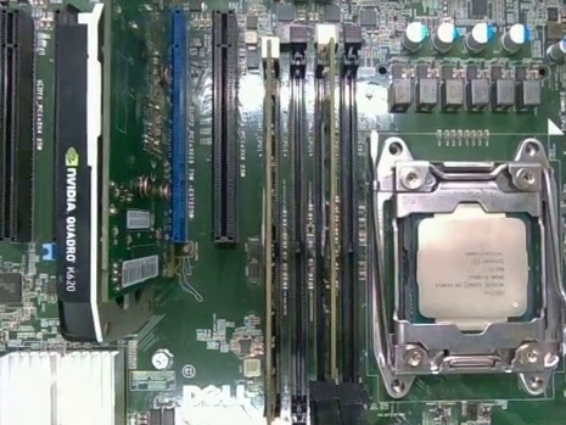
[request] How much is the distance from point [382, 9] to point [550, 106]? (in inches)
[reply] 3.1 inches
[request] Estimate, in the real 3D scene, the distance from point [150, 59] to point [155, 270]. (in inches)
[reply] 2.7 inches
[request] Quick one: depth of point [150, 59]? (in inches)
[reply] 6.2 inches
